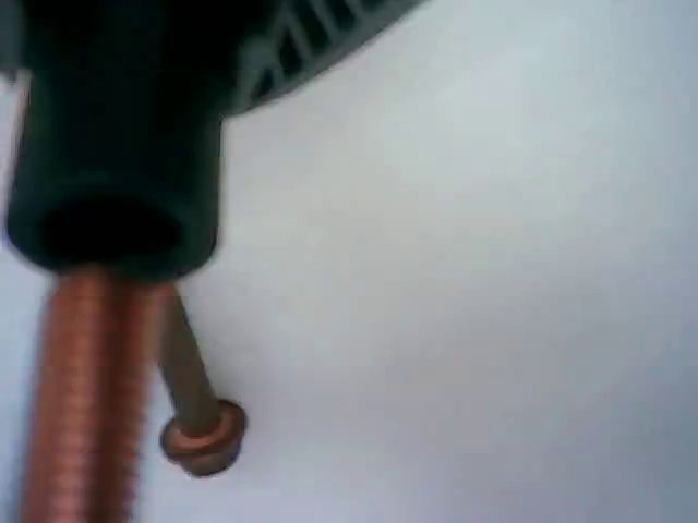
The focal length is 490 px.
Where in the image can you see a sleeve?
[117, 151]

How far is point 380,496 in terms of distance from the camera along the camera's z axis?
186 millimetres
